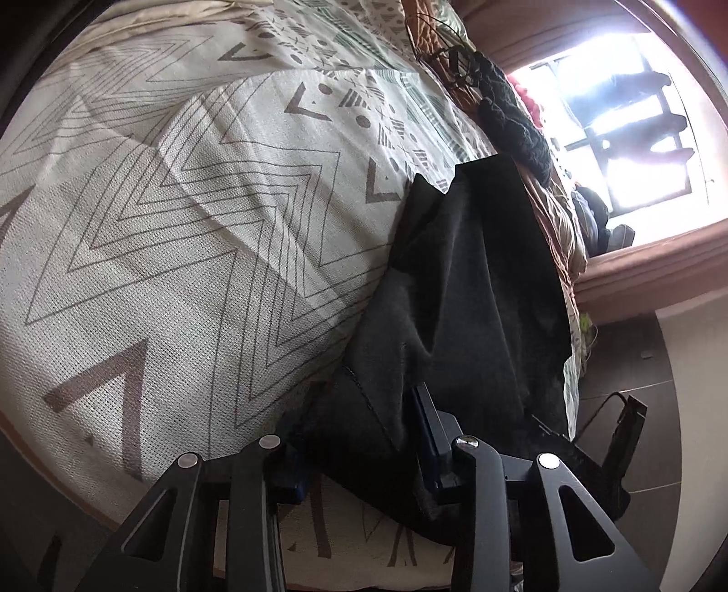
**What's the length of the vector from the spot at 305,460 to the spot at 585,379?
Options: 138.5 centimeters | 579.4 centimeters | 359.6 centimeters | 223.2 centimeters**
223.2 centimeters

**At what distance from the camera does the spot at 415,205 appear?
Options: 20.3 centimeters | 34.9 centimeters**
20.3 centimeters

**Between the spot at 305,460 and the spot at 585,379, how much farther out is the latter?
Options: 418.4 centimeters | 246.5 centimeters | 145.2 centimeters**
145.2 centimeters

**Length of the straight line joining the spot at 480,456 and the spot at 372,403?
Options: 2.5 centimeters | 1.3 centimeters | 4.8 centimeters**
4.8 centimeters

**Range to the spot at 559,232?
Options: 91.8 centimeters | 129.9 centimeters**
91.8 centimeters

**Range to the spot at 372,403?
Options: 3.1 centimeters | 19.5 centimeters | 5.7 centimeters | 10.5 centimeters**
10.5 centimeters

